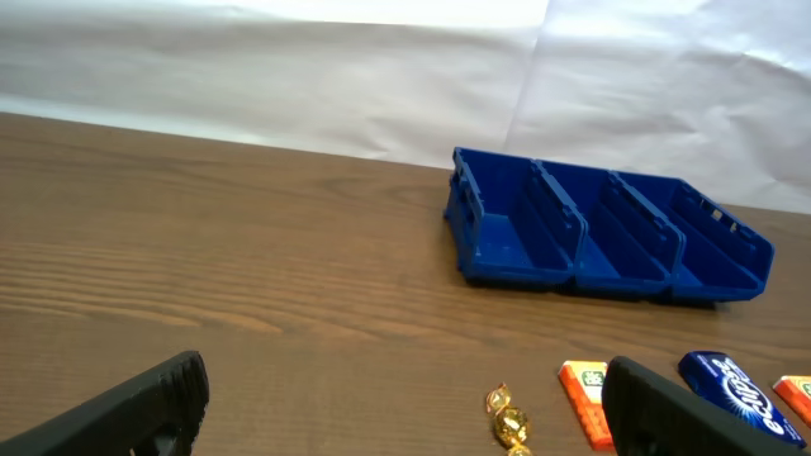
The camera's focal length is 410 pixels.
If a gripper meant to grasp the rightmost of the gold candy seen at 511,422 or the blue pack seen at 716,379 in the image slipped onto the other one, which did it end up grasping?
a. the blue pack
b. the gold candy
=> b
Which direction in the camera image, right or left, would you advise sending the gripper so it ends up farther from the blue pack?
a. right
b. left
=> b
